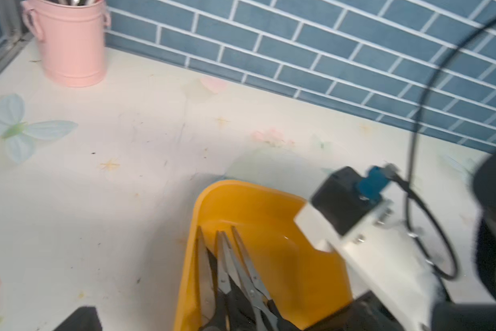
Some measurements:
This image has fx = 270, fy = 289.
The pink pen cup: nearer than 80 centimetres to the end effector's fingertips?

yes

